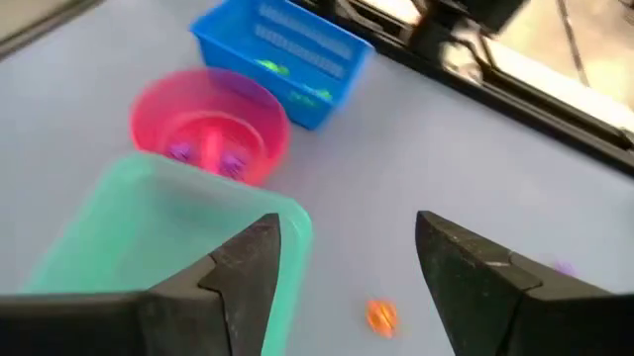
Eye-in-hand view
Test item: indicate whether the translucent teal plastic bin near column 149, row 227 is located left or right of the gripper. Left.
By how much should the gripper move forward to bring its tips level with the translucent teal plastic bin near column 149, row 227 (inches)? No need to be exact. About 5 in.
